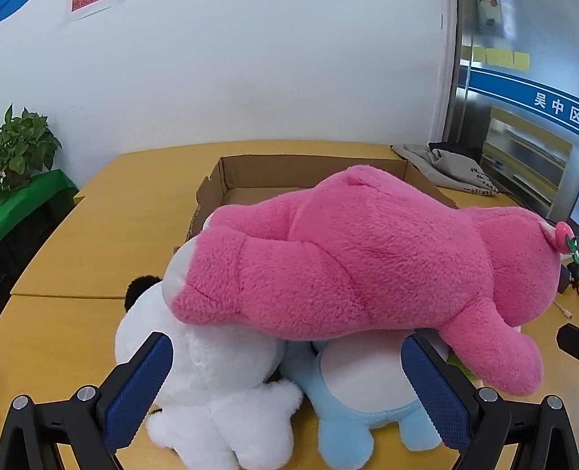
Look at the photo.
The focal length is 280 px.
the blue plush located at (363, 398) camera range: 0.180 metres
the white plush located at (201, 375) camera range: 0.170 metres
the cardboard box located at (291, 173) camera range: 0.598 metres
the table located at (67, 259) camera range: 0.392 metres
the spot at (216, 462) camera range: 0.157 metres
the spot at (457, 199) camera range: 0.663 metres
